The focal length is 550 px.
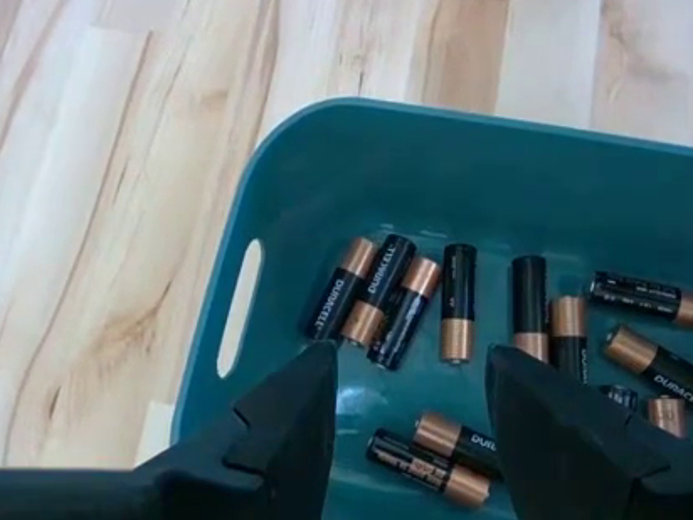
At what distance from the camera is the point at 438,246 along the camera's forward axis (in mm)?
237

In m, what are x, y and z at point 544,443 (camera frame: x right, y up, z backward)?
(0.029, -0.027, -0.077)

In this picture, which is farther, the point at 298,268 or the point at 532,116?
the point at 532,116

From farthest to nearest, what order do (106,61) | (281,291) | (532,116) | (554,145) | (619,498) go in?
(106,61)
(532,116)
(281,291)
(554,145)
(619,498)

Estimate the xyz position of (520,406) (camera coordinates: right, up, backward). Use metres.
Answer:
(0.028, -0.024, -0.086)

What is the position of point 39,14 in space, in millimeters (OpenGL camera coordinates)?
(-167, 133, -305)

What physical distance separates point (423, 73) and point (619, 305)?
142mm

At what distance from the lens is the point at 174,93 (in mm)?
282

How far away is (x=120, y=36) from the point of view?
295mm

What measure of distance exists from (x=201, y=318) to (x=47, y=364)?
13.2 centimetres

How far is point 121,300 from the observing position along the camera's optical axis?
0.841ft

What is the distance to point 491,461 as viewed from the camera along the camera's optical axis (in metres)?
0.20

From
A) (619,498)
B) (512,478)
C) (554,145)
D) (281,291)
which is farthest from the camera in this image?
(281,291)

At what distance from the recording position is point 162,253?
0.26 metres

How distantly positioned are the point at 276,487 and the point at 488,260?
188mm

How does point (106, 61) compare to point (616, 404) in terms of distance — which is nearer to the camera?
point (616, 404)

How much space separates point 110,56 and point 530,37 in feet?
0.71

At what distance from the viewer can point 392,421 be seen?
224 mm

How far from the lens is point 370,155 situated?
0.646 feet

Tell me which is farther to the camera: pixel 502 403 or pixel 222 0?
pixel 222 0

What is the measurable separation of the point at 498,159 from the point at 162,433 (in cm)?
18.0

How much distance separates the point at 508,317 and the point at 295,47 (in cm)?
17.0

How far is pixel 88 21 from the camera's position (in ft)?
0.98
